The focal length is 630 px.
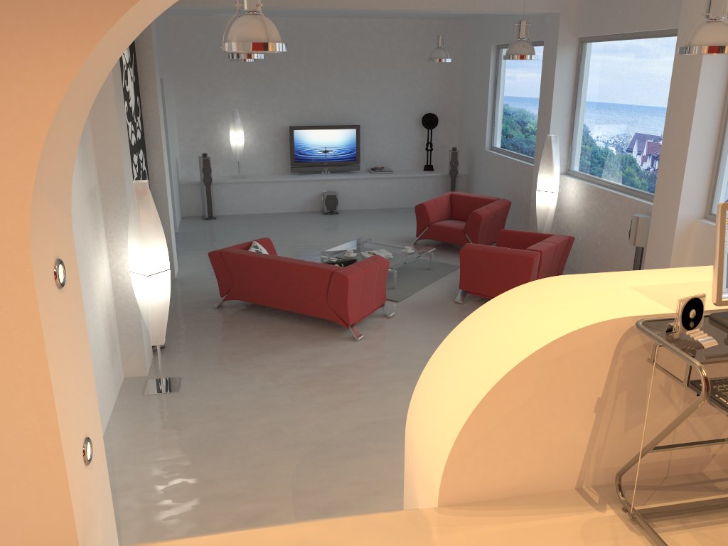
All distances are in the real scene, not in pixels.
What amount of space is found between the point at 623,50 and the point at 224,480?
21.3ft

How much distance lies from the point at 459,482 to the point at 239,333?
4.44 m

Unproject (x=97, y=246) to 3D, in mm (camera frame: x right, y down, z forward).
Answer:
(-2064, -206, 4874)

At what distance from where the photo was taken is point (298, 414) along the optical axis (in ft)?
16.4

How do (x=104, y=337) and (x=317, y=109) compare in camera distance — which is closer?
(x=104, y=337)

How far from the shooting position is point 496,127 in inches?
442

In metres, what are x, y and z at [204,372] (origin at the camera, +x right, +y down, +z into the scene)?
(-1.44, 0.90, 5.69)

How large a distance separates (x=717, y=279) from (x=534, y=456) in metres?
0.93

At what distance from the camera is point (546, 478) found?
250cm

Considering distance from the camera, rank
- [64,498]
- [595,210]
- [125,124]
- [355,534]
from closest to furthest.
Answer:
[64,498] → [355,534] → [125,124] → [595,210]

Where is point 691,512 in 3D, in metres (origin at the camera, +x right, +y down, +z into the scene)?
(1.25, 0.91, 2.41)

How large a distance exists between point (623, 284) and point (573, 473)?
82 centimetres

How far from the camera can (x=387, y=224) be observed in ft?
36.4

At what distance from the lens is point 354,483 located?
417 cm

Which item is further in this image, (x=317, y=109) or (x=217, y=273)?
(x=317, y=109)

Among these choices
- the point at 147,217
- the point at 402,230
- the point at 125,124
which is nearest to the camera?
the point at 147,217

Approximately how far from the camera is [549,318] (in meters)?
2.45

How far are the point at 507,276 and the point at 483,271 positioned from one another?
12.3 inches

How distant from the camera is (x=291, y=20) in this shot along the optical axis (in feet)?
37.9

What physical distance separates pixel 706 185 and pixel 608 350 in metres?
4.61

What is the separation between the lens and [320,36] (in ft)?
38.5

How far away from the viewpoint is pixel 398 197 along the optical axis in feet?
40.5

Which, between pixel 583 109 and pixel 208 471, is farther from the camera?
pixel 583 109
